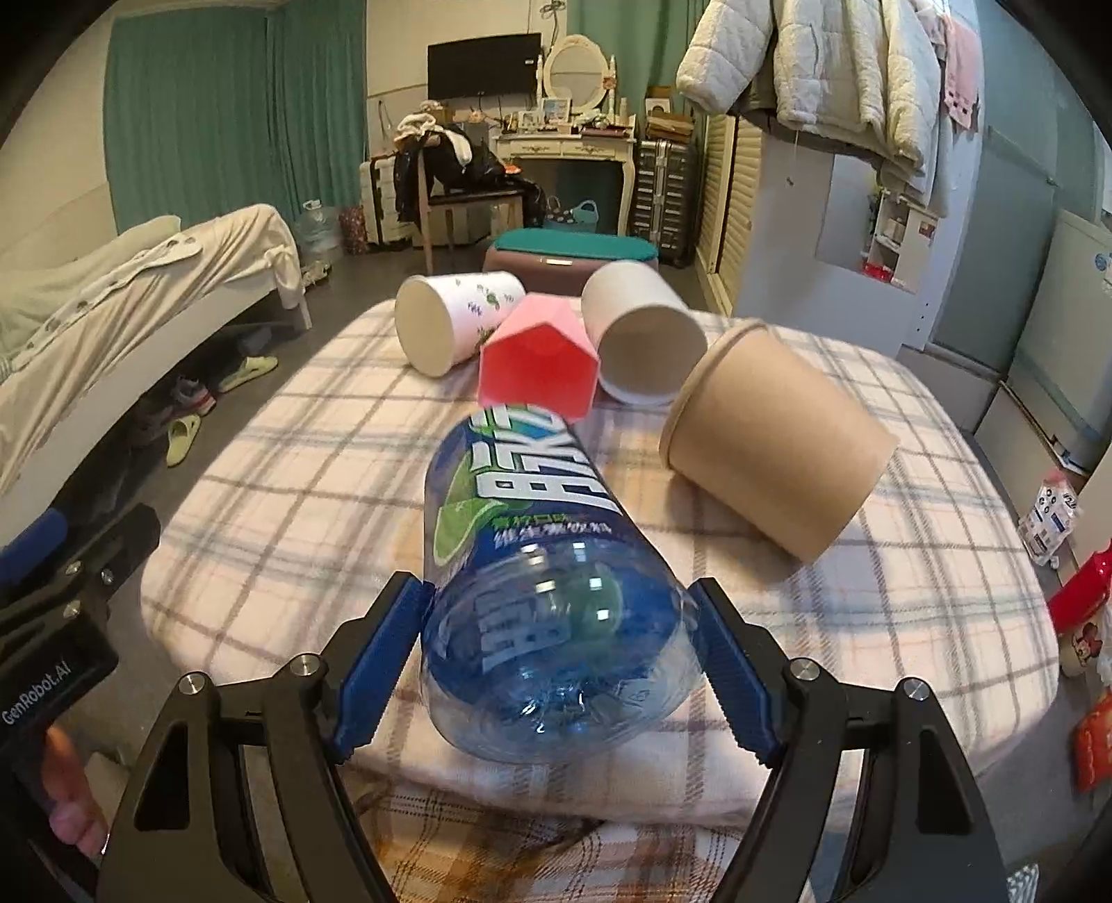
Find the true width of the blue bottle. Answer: ~0.057 meters
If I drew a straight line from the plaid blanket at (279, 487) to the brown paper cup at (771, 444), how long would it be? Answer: ~0.251 meters
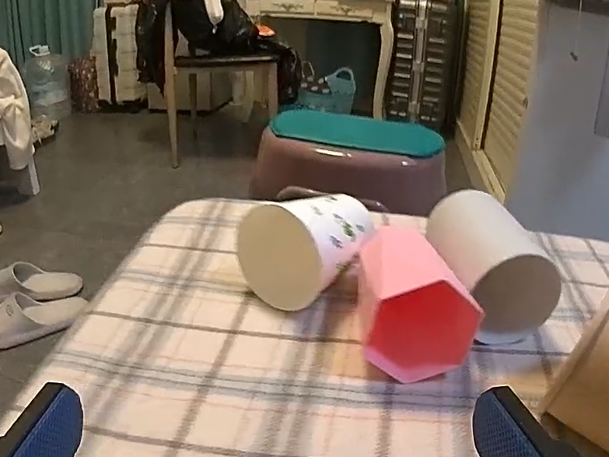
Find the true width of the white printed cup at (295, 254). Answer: ~0.092 meters
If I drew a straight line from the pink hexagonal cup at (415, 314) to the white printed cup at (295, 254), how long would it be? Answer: ~0.087 meters
